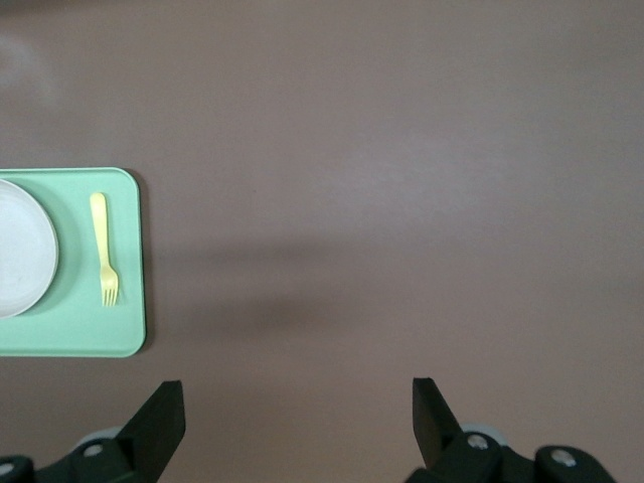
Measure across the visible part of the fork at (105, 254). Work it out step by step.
True span ≈ 15.9 cm
Edges: (98, 192), (112, 305)
Span in the image = √((112 − 98)² + (305 − 192)²) = 114 px
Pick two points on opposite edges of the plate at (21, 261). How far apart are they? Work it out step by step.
True span ≈ 16.0 cm
Edges: (29, 194), (29, 308)
Span in the image = 308 − 194 = 114 px
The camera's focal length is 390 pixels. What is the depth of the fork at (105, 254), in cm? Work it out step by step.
Distance from the camera = focal length × true span / span in the image = 390 × 15.9 / 114 = 54.4 cm
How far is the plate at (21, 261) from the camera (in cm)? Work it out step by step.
Distance from the camera = focal length × true span / span in the image = 390 × 16.0 / 114 = 54.7 cm
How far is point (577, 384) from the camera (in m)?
0.524
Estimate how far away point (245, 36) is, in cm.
51.2
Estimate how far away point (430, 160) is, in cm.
51.2
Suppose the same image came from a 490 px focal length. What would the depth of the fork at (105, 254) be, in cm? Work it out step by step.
Distance from the camera = focal length × true span / span in the image = 490 × 15.9 / 114 = 68.3 cm
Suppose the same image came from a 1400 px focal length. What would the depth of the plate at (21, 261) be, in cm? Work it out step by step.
Distance from the camera = focal length × true span / span in the image = 1400 × 16.0 / 114 = 196.5 cm
